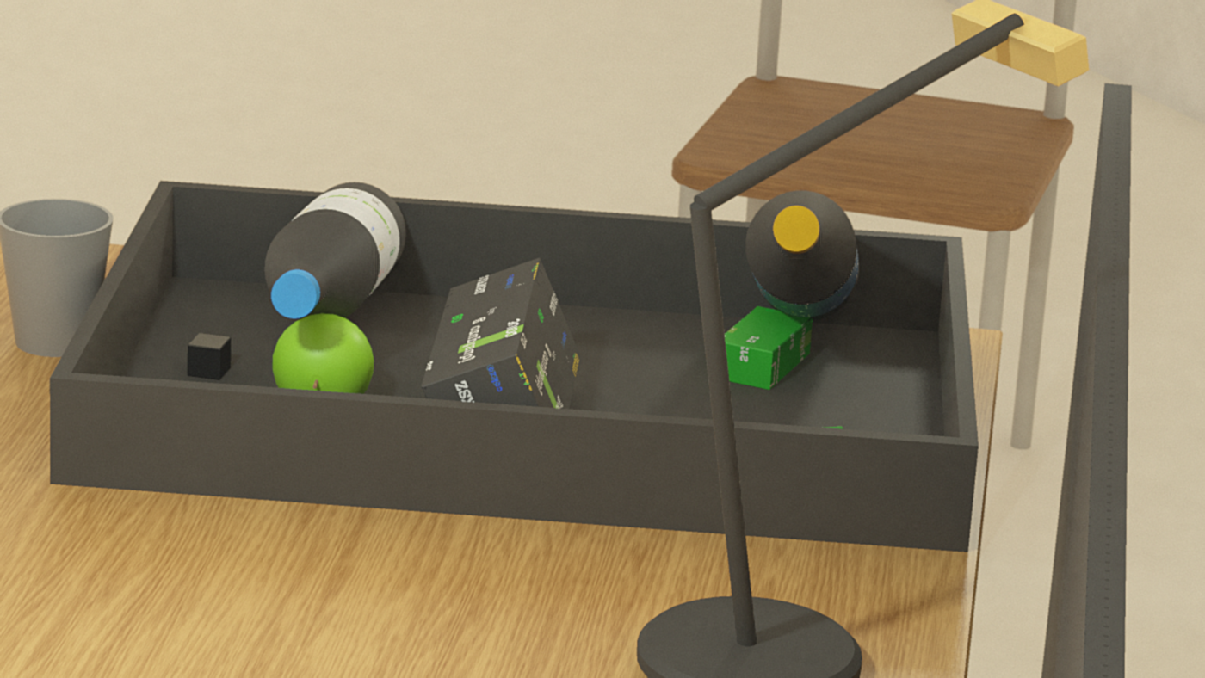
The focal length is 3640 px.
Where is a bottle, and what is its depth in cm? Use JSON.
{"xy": [803, 254], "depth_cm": 241.3}
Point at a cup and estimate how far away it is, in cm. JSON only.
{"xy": [52, 268], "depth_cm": 254.9}
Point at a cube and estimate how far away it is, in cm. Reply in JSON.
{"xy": [209, 356], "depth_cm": 254.5}
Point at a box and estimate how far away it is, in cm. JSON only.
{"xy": [766, 347], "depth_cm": 258.4}
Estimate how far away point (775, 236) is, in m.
2.384
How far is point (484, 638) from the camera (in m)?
2.197
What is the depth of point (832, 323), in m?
2.716
